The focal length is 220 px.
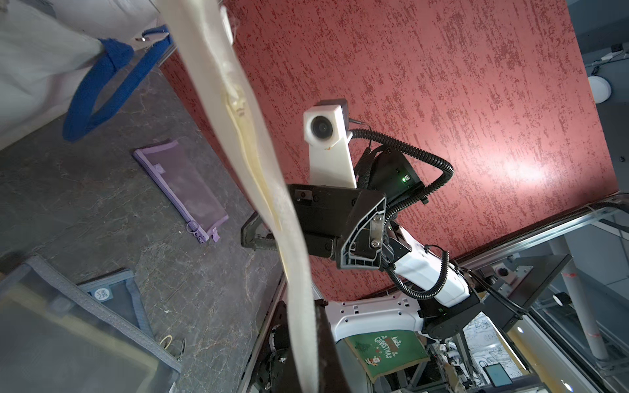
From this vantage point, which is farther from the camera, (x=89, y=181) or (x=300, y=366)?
(x=89, y=181)

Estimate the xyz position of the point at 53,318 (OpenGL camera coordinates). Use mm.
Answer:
(-284, -127, -241)

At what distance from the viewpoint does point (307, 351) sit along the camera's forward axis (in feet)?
0.214

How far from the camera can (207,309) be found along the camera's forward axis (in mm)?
416

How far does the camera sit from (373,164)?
0.285m

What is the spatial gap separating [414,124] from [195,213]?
0.619 metres

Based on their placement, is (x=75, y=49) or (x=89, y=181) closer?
(x=75, y=49)

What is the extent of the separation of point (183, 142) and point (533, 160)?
95.9 centimetres

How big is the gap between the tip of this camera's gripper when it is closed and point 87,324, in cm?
32.9

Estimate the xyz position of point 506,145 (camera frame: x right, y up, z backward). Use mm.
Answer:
(546, 129, -619)

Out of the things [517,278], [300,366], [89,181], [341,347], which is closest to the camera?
[300,366]

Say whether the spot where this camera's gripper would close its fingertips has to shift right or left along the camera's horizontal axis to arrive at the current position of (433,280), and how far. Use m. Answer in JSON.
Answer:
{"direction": "right", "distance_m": 0.199}

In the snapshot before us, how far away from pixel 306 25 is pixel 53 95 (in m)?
0.568

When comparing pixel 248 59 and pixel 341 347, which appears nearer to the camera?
pixel 248 59

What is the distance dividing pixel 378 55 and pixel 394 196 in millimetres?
484

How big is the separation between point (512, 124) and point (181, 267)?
2.849 ft

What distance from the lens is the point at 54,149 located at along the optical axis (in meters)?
0.320

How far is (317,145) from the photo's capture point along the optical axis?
0.704 feet

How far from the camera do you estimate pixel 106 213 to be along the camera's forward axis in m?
0.342

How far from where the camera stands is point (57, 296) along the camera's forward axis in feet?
0.821

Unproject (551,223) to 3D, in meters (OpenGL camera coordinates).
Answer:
(0.709, -0.079, -0.652)

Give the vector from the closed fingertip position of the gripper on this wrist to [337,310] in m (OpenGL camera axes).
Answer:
(0.053, -0.180, -0.372)

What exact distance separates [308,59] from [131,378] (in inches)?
27.87

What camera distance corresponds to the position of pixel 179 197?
1.565ft

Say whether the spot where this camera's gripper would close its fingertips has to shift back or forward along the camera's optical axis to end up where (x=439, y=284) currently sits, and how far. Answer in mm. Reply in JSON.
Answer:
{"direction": "forward", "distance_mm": 262}

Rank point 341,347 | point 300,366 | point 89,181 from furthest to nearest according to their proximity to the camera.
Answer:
point 341,347, point 89,181, point 300,366

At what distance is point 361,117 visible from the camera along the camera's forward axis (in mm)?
650
